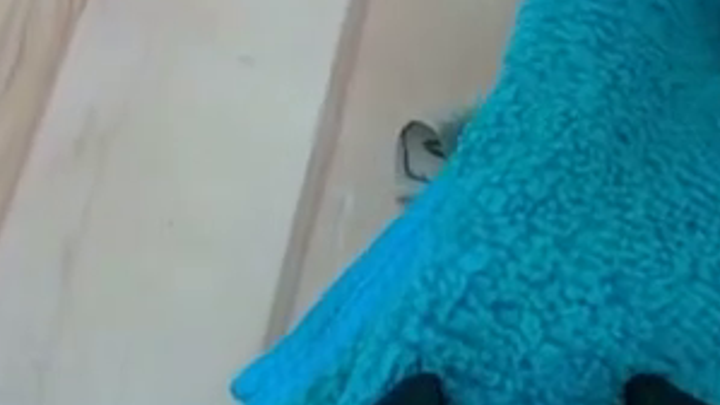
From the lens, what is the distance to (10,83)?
117 mm

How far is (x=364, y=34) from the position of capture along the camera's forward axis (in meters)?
0.117

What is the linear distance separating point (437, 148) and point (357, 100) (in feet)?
0.044

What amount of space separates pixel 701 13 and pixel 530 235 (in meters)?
0.045

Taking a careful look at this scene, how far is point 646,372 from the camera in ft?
0.328

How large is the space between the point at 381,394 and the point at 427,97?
0.043m

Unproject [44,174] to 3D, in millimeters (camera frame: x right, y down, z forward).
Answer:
(-43, -3, 113)

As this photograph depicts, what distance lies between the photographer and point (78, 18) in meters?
0.120

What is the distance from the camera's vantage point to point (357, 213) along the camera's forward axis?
0.359 ft

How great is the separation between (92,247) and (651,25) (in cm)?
8.6

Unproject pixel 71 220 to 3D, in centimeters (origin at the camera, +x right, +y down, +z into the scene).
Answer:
(-3.9, 0.3, 11.0)

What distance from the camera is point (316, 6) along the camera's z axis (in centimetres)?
11.9

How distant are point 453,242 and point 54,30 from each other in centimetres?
6.5

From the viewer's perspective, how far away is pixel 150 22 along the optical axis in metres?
0.119

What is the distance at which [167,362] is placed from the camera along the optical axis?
10.3cm

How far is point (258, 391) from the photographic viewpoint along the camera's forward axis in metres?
0.103

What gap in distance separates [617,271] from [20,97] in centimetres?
8.6

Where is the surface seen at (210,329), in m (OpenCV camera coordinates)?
(-0.019, 0.017, 0.105)
